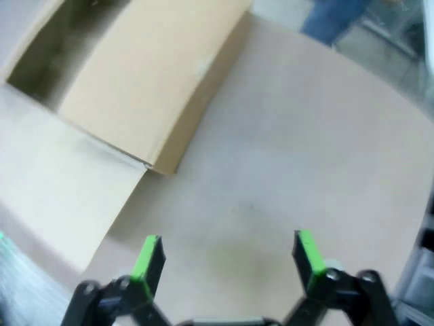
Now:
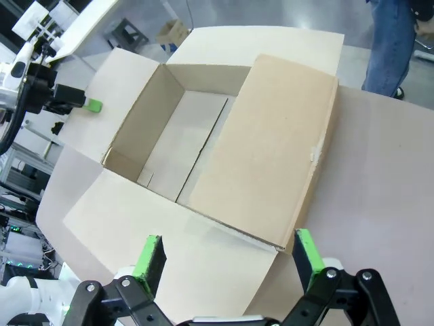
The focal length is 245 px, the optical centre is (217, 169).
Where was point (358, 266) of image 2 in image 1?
[244, 199]
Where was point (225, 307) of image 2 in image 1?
[89, 225]
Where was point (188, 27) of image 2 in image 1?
out of view
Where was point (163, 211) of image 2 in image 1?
[45, 123]
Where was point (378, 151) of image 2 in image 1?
[284, 85]
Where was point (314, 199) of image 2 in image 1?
[205, 122]
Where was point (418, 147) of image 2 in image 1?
[330, 90]
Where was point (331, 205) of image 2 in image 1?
[222, 131]
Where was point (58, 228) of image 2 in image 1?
out of view
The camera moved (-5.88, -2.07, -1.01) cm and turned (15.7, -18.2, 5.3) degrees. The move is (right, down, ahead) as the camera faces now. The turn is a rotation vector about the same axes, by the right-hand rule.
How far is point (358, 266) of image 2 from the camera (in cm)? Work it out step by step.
Same point in image 1: (244, 199)
Lens distortion: too large to triangulate
Estimated depth: about 30.0 cm
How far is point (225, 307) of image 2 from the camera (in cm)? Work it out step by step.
Same point in image 1: (89, 225)
Lens distortion: too large to triangulate
Estimated depth: about 23.8 cm
